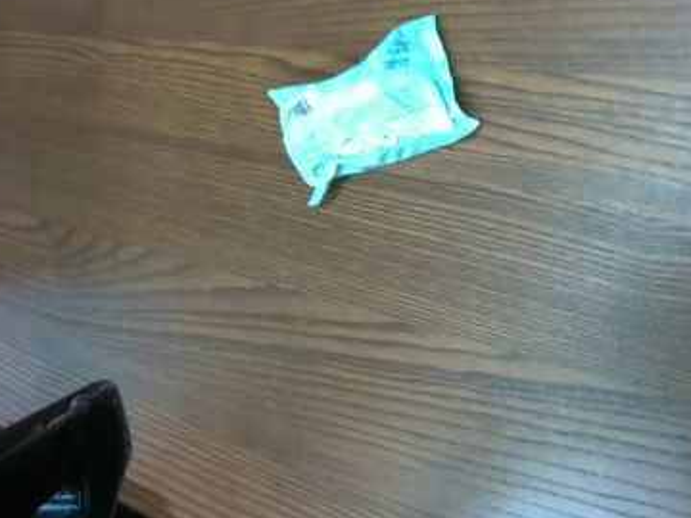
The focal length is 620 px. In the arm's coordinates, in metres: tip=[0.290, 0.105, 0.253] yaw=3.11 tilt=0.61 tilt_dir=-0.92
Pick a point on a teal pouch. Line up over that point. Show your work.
Teal pouch: at (373, 116)
Spot straight below the gripper: (623, 266)
Error right in the picture: about -0.133 m
Error up in the picture: about 0.084 m
Picture right, in the arm's axes = (cos(yaw), sin(yaw)) = (cos(3.11), sin(3.11)) = (-1.000, 0.032)
Picture up, in the arm's axes = (-sin(yaw), cos(yaw)) = (-0.032, -1.000)
Move = error right * picture right + error up * picture up = -0.133 * (-1.000, 0.032) + 0.084 * (-0.032, -1.000) = (0.130, -0.088) m
New position = tip + move = (0.290, 0.105) + (0.130, -0.088) = (0.420, 0.017) m
Distance to move = sqrt(0.130^2 + (-0.088)^2) = 0.157 m
Lined up already (within 0.02 m)? 0.157 >= 0.02, so no
